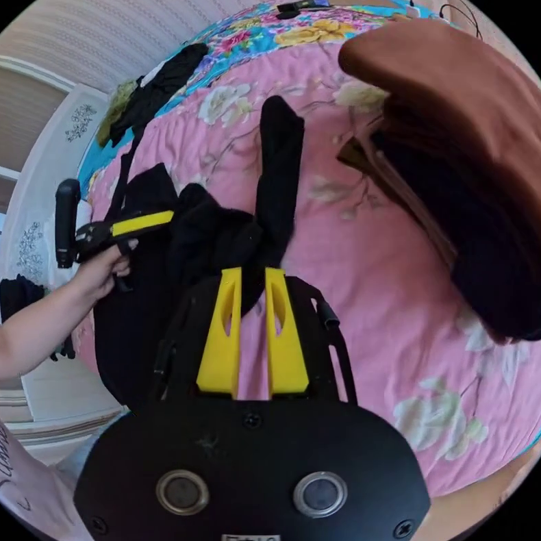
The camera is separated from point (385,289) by 7.3in.
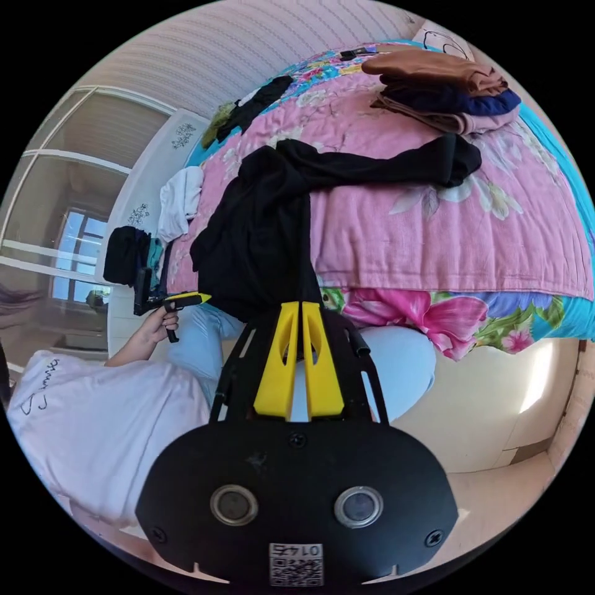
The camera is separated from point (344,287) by 11.5in.
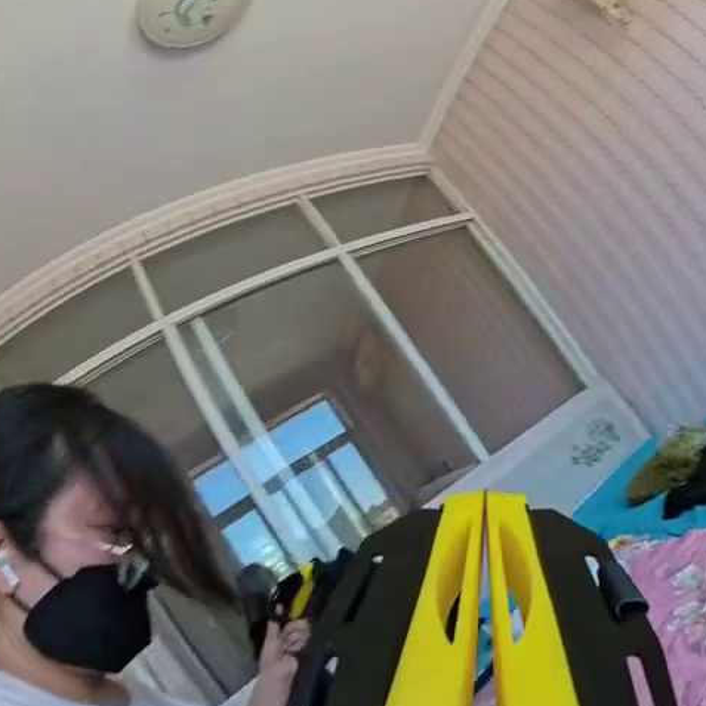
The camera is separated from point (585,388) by 96.8in.
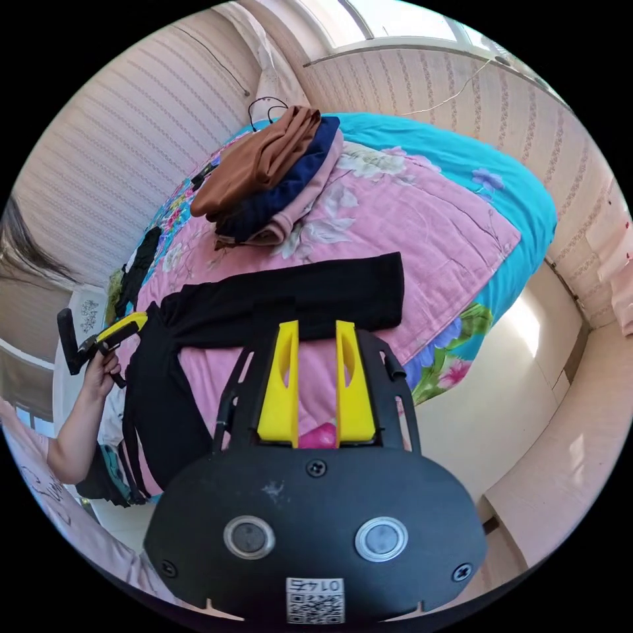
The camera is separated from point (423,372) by 8.8in.
